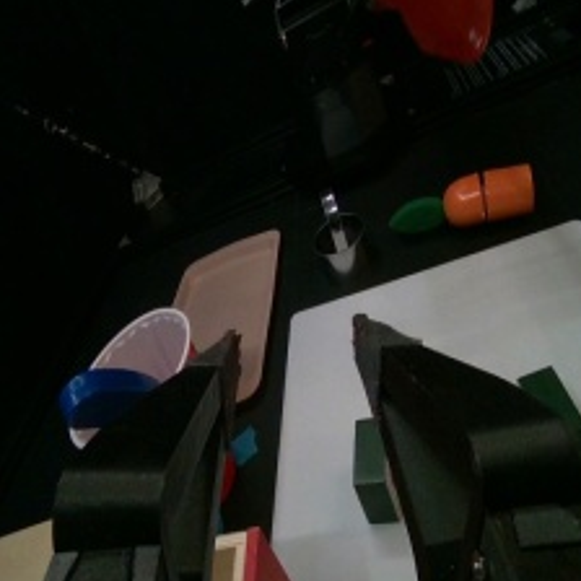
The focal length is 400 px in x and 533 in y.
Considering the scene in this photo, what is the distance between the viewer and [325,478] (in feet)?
0.926

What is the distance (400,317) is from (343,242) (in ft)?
0.272

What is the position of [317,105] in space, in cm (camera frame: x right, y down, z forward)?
(3.7, -19.2, 54.8)

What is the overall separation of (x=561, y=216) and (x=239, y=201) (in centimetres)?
41.9

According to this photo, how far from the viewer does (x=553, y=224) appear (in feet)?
1.117

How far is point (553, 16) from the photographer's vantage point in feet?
1.806

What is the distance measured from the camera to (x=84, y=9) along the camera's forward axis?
0.682 m

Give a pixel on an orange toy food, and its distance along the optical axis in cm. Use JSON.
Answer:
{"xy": [488, 195], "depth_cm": 35.6}

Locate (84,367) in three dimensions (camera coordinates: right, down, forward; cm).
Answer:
(-27.5, 7.6, 52.9)

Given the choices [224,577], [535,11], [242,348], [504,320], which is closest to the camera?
[224,577]

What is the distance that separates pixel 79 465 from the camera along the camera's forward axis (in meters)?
0.073

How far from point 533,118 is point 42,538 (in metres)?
0.534

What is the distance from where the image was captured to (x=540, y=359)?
0.887 feet

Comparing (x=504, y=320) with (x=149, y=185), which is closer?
(x=504, y=320)

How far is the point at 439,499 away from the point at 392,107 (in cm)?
55.7

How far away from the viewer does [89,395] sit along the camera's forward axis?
0.686ft

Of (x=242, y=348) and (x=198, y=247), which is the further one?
(x=198, y=247)

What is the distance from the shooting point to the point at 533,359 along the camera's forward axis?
273 mm
